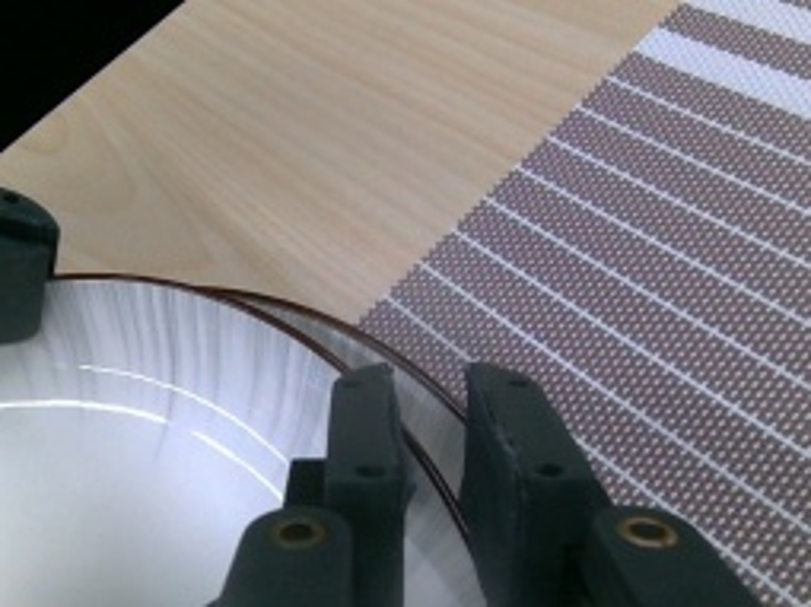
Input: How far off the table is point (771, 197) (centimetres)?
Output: Around 0.0 cm.
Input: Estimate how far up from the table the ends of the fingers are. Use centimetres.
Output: Around 4.4 cm.
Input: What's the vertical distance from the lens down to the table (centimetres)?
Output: Around 14.5 cm.
